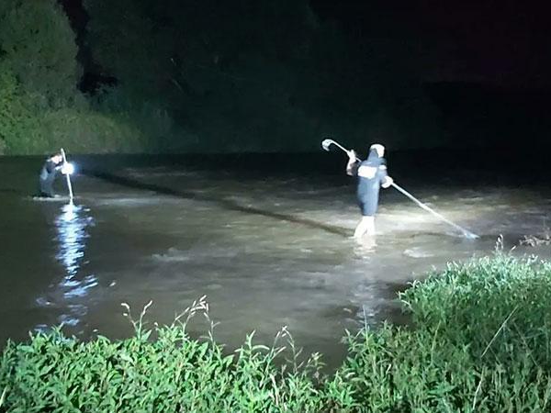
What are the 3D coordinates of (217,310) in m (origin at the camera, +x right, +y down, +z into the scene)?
(-0.64, 1.14, 9.69)

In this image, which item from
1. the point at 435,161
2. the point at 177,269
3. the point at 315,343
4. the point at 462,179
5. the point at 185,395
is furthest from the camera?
the point at 435,161

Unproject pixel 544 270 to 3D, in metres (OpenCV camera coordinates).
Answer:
(2.89, 0.69, 9.41)

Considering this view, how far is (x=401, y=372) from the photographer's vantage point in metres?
6.12

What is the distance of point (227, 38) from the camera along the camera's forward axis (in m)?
38.5

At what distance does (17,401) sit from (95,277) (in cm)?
589

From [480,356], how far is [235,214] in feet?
37.0

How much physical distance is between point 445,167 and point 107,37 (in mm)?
15464

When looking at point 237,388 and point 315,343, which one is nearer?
point 237,388

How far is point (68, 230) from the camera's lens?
1505 cm

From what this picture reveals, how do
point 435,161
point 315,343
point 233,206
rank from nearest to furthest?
point 315,343, point 233,206, point 435,161

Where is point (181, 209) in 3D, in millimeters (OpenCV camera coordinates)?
(-1917, 65, 18058)

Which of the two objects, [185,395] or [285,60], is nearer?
[185,395]

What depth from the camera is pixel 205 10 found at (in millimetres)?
37808

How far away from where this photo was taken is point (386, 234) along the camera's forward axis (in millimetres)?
14883

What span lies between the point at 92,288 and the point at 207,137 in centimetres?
2634

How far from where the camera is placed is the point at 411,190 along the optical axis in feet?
73.9

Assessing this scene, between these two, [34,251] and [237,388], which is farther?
[34,251]

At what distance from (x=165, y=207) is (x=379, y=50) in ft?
82.9

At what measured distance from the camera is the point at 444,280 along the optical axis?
31.5 feet

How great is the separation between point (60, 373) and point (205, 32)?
109 feet

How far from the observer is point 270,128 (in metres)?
38.3

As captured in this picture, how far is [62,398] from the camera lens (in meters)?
5.63
